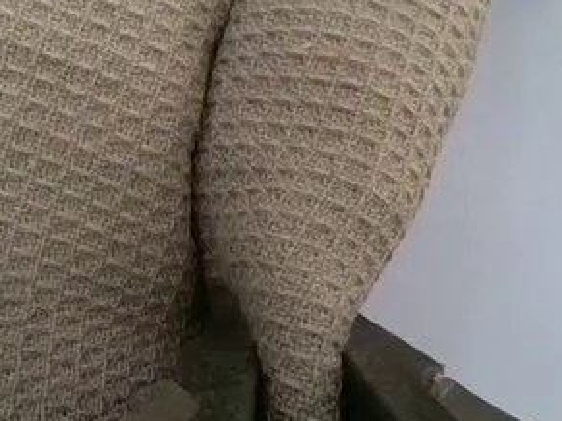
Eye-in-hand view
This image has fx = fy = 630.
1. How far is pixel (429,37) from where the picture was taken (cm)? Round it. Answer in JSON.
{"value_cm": 9}
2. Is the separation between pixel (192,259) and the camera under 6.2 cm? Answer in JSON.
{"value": false}
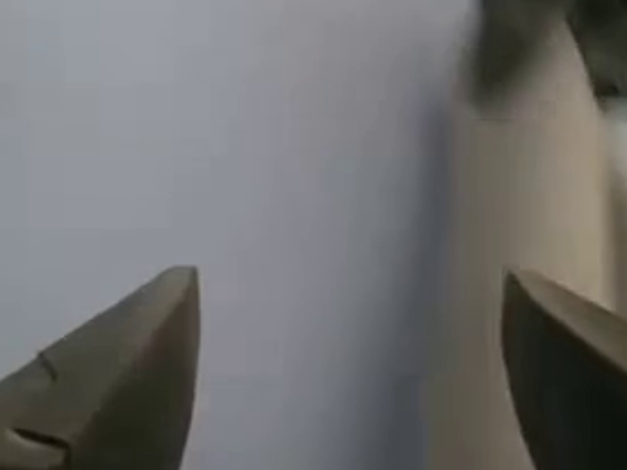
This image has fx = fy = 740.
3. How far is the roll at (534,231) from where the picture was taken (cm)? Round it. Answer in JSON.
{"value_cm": 25}
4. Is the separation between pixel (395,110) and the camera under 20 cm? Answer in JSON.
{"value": false}
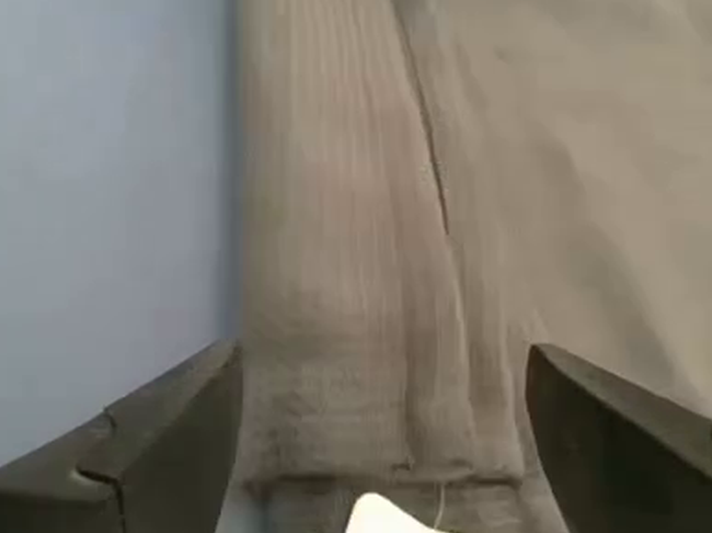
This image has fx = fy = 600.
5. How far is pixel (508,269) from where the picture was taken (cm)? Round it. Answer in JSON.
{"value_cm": 18}
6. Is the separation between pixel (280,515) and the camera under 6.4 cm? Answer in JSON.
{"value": false}
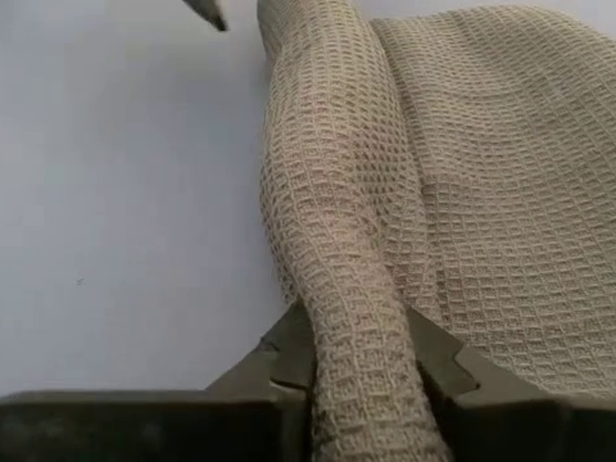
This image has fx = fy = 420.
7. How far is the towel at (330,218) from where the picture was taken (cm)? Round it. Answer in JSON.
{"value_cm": 9}
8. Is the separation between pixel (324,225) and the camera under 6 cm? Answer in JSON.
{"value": false}
